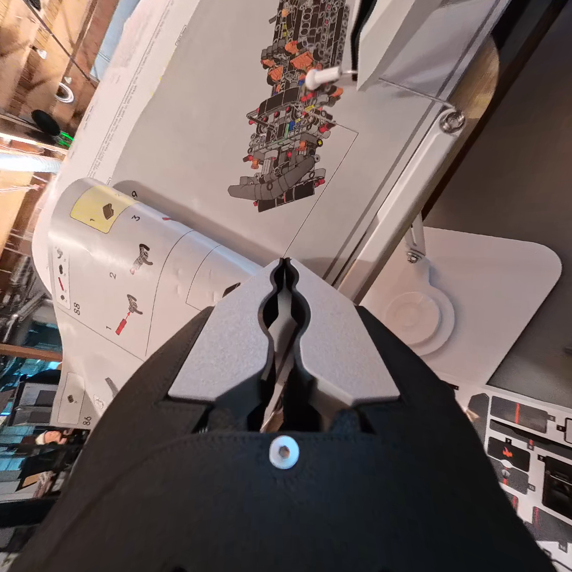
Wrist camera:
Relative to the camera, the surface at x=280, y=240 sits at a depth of sixteen centimetres.
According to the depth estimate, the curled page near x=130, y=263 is fifteen centimetres from the camera.
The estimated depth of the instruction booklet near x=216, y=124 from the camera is seventeen centimetres.
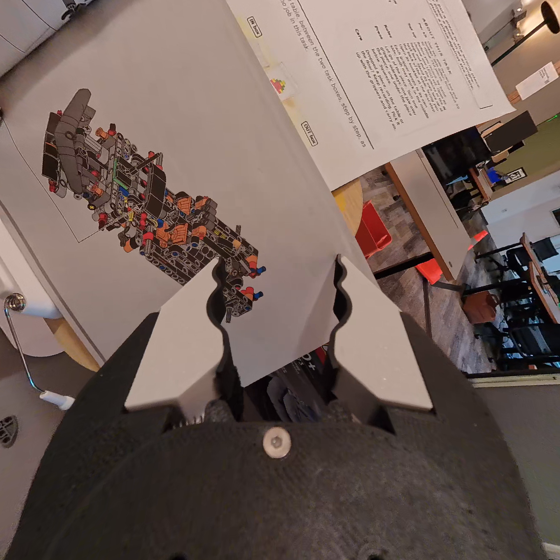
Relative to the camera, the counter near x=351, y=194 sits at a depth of fifteen centimetres.
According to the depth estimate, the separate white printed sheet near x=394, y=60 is sixteen centimetres from the camera.
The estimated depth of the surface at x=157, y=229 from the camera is fifteen centimetres.
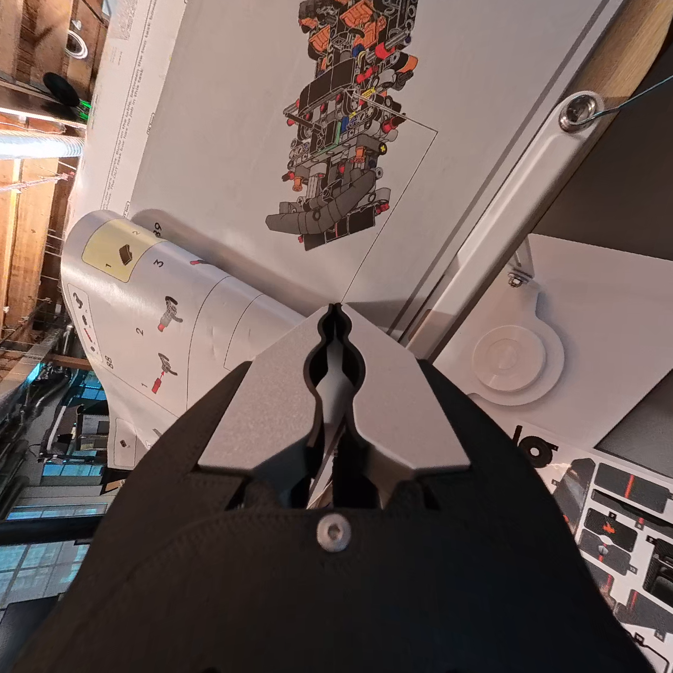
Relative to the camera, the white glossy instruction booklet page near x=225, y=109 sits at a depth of fifteen centimetres.
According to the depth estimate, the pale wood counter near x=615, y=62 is eleven centimetres from the camera.
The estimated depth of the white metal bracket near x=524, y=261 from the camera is twenty-two centimetres.
